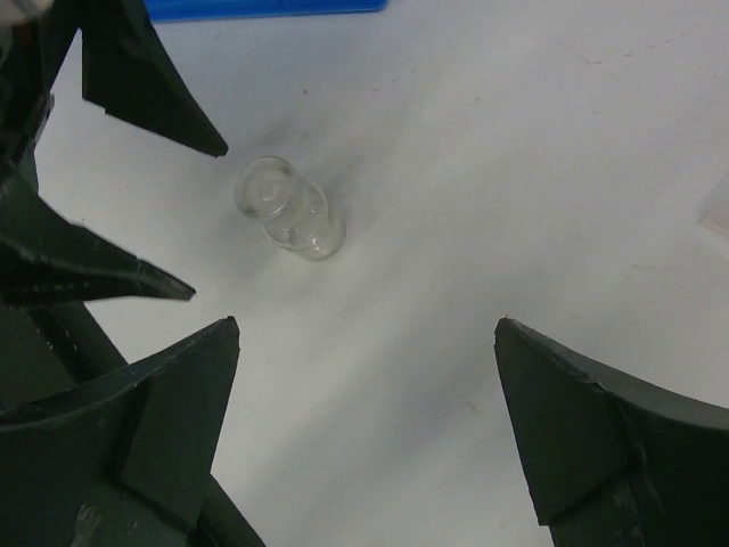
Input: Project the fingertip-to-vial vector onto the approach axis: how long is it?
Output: 0.11 metres
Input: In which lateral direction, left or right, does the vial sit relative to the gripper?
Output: left
